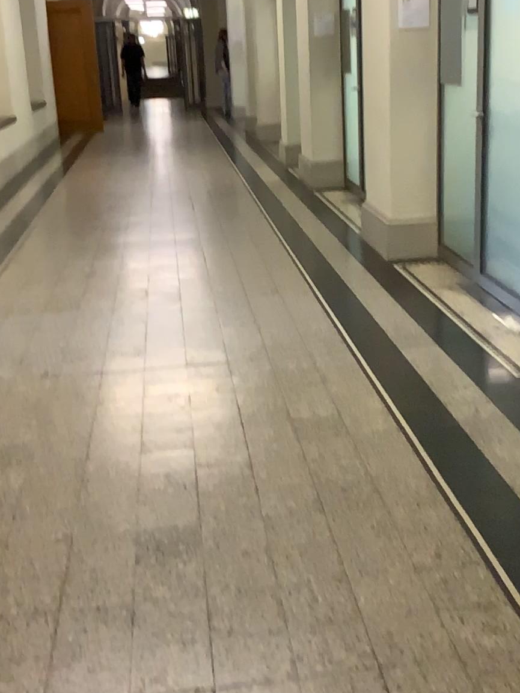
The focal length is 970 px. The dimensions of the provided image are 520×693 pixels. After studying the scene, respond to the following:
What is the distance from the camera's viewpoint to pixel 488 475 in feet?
11.0

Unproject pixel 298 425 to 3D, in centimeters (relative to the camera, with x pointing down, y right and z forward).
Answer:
(31, 16, 387)

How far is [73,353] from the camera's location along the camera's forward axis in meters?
4.79

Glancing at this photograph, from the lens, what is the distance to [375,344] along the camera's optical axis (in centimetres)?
479

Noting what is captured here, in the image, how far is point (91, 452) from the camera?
3719 millimetres

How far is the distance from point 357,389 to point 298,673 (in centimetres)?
197

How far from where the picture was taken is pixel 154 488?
11.1 feet

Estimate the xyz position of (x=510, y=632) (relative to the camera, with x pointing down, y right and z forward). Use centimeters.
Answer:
(73, 64, 247)

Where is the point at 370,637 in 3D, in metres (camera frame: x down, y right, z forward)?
(0.74, 0.28, 2.49)

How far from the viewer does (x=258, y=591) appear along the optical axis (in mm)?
2723

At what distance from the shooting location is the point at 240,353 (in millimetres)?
4710

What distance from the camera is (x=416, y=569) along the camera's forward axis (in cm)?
279

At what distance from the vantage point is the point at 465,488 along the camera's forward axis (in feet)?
10.7
